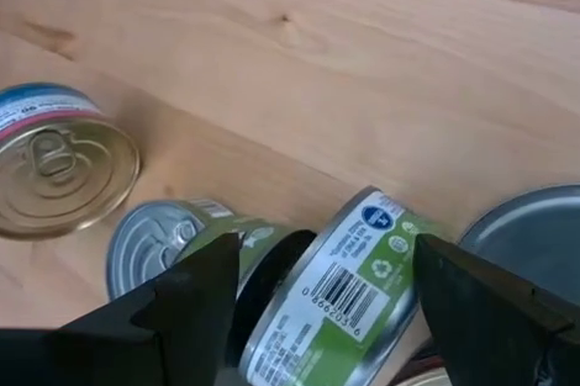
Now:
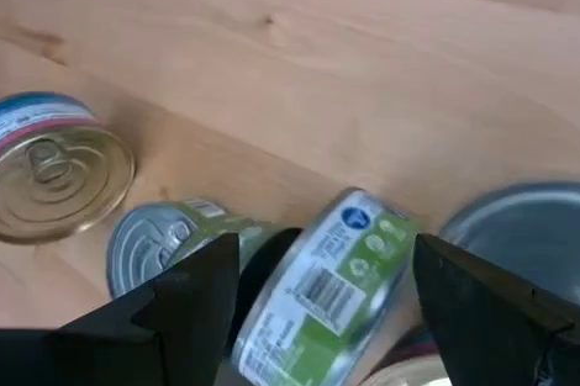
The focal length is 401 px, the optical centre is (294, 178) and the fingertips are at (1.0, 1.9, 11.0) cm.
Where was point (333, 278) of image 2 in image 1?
[354, 279]
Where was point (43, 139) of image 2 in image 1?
[48, 130]
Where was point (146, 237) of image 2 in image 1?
[149, 236]
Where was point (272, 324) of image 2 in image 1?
[287, 328]
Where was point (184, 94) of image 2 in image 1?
[194, 91]
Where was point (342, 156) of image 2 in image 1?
[356, 157]
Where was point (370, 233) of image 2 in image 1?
[393, 234]
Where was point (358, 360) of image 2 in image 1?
[381, 368]
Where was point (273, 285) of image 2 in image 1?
[289, 286]
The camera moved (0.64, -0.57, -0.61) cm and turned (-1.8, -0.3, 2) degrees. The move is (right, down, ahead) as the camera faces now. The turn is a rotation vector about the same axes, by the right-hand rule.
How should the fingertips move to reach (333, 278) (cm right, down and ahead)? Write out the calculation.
In image 1: (354, 279)
Lens distortion: small
Corrected for the turn = (354, 279) rotated by (1.8, 0.3, -2) degrees = (359, 264)
Shift in x = 359 - 333 = 26 px
Pixels from centre = 359 - 294 = 65 px
Depth = (focal length × move right - pixels from centre × move ahead) / shift = (401 × 0.64 - 65 × (-0.61)) / 26 = (256.64 - (-39.65)) / 26 = 296.29 / 26 = 11.4 cm
Right of the camera = (x - centre x) × depth / focal length = (333 - 294) × 11.4 / 401 = 1.1 cm
Down from the camera = (y - centre y) × depth / focal length = (278 - 178) × 11.4 / 401 = 2.8 cm
From the fingertips = (right, down, depth) - fingertips = (1.1, 2.8, 11.4) - (1.0, 1.9, 11.0) = (0.1, 0.9, 0.4) cm
Between the fingers? maybe
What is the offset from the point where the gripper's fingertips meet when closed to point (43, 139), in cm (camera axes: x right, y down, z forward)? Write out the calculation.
In image 1: (48, 130)
Lens distortion: small
Corrected for the turn = (48, 130) rotated by (1.8, 0.3, -2) degrees = (48, 126)
Shift in y = 126 - 139 = -13 px
Pixels from centre = 126 - 178 = -52 px
Depth = (focal length × move down - pixels from centre × move ahead) / shift = (401 × (-0.57) - (-52) × (-0.61)) / (-13) = (-228.57 - 31.72) / (-13) = -260.29 / (-13) = 20.0 cm
Right of the camera = (x - centre x) × depth / focal length = (43 - 294) × 20.0 / 401 = -12.5 cm
Down from the camera = (y - centre y) × depth / focal length = (139 - 178) × 20.0 / 401 = -1.9 cm
From the fingertips = (right, down, depth) - fingertips = (-12.5, -1.9, 20.0) - (1.0, 1.9, 11.0) = (-13.5, -3.8, 9.0) cm
Between the fingers? no
